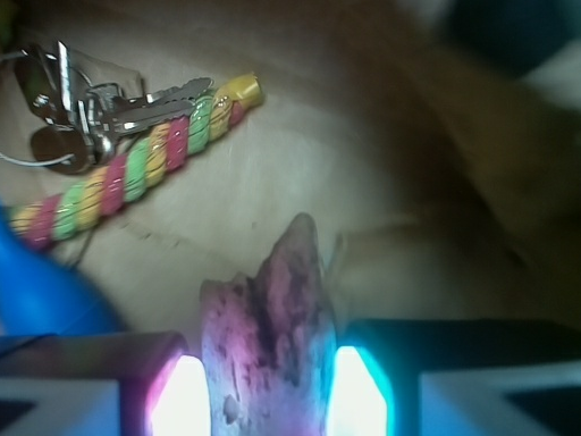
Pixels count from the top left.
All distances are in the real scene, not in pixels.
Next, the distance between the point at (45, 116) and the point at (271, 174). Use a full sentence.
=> The distance separating the point at (45, 116) and the point at (271, 174) is roughly 9.5 centimeters.
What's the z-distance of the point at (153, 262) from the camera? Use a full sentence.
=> The point at (153, 262) has a depth from the camera of 15.1 centimeters.
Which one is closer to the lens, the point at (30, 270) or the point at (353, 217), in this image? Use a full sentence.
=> Between the point at (353, 217) and the point at (30, 270), the nearer to the camera turns out to be the point at (30, 270).
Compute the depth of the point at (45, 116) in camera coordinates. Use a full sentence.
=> In camera coordinates, the point at (45, 116) has a depth of 14.0 centimeters.
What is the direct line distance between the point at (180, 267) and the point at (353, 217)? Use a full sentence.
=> As the crow flies, the point at (180, 267) to the point at (353, 217) is 7.4 centimeters.
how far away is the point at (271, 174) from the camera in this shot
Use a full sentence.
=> From where the picture was taken, the point at (271, 174) is about 15.4 centimeters away.
